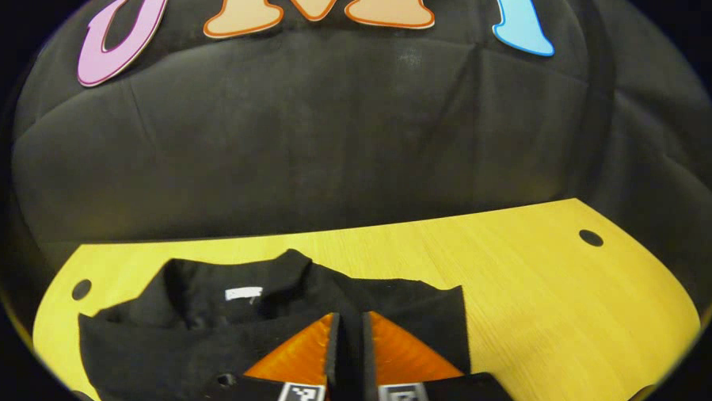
- Give me the depth of the black cloth wall seen at (343,136). Use centimeters. Answer in a sentence.
- The black cloth wall seen at (343,136) has a depth from the camera of 34.4 cm.
- Quick one: depth of the spot at (389,348)? Use centimeters. Answer in a sentence.
- The distance between the lens and the spot at (389,348) is 9.7 cm.
- Quick sanity check: the spot at (429,230) more than 50 cm out from the camera?
- No
